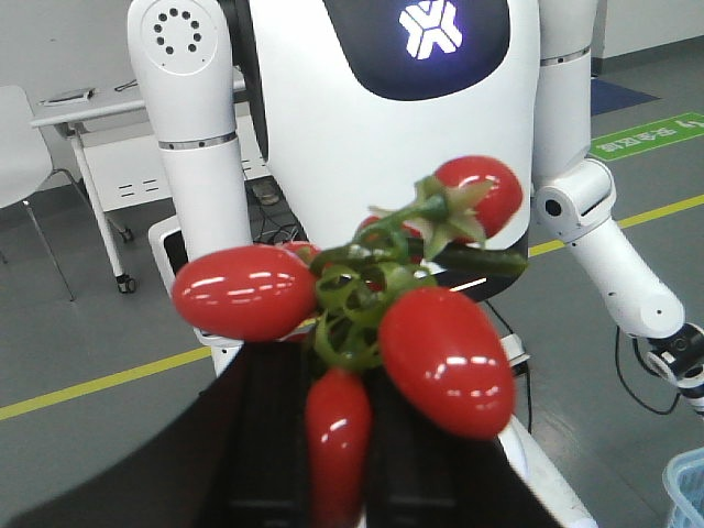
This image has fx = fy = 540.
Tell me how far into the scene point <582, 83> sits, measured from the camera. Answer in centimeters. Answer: About 63.3 centimeters.
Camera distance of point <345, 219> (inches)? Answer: Estimated at 21.8 inches.
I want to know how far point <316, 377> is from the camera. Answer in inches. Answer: Approximately 4.0 inches.
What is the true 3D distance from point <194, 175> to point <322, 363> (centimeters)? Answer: About 49.0 centimeters.
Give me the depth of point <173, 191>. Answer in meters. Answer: I'd estimate 0.581 meters.
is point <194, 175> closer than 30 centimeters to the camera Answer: no
